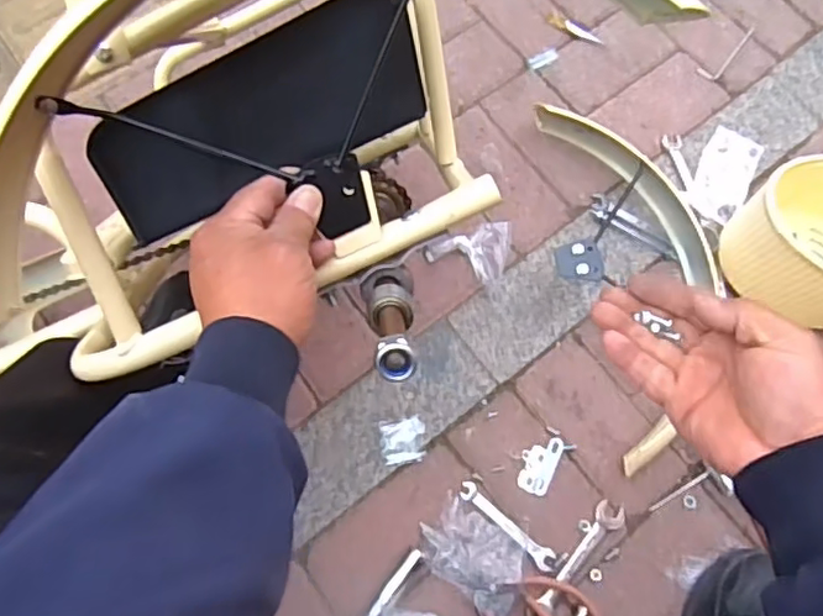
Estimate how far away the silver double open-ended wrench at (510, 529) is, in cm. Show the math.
Edge pixels: (460, 485), (554, 568)
True size parallel to the image plane ~ 13.4 cm
Size in pixels = sqrt((554 - 460)**2 + (568 - 485)**2) = 125 px
Focal length ~ 710 px
Depth = focal length * true size / size in pixels = 710 * 13.4 / 125 = 76.1 cm
